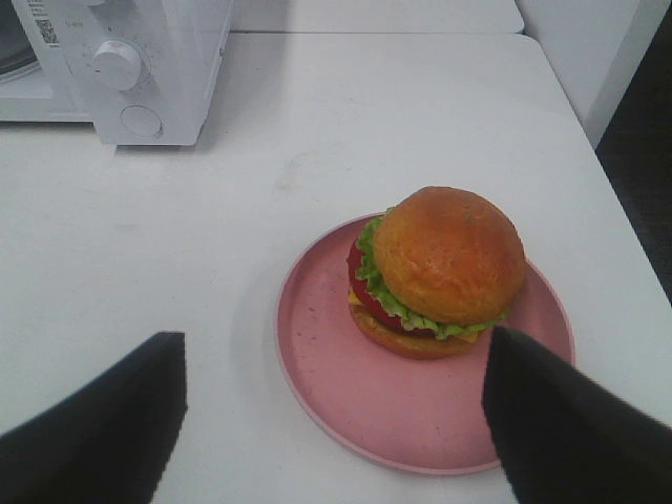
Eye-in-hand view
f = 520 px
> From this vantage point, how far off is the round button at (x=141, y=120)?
It's 49.2 cm away.
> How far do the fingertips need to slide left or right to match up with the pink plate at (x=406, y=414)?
It comes to 5.2 cm to the right.
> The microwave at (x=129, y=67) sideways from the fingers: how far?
16.1 cm to the left or so.
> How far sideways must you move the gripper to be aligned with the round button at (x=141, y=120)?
17.3 cm to the left, roughly.
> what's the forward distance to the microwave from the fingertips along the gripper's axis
Still 35.3 cm.
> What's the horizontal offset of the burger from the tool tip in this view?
About 6.6 cm to the right.
